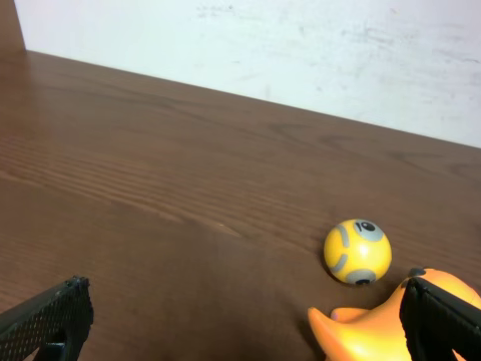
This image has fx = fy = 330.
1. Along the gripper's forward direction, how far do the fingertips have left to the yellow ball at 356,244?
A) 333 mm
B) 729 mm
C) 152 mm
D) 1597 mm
C) 152 mm
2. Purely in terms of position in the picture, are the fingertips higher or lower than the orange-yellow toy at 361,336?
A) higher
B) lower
A) higher
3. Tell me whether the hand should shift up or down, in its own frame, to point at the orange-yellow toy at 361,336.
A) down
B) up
A) down
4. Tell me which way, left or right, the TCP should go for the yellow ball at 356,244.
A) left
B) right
B) right
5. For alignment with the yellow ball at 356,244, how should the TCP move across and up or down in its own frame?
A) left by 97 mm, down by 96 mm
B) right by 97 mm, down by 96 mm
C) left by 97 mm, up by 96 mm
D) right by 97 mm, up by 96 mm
B) right by 97 mm, down by 96 mm
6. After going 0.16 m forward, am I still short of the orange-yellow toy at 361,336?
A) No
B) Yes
A) No
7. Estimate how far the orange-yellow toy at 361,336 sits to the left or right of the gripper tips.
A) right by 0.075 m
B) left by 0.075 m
A) right by 0.075 m
